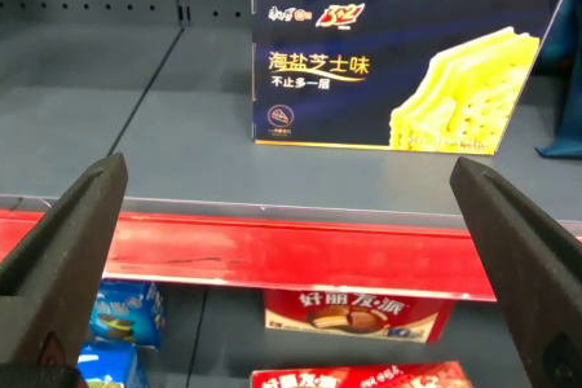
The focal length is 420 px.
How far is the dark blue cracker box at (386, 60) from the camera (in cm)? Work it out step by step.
Physical size ≈ 15.8 cm
Edge pixels: (254, 56), (532, 65)
Apparent size = √((532 − 254)² + (65 − 56)²) = 278 px
Depth = focal length × physical size ÷ apparent size = 420 × 15.8 ÷ 278 = 23.9 cm
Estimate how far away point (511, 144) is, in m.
0.287
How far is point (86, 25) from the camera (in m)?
0.463
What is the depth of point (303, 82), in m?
0.258
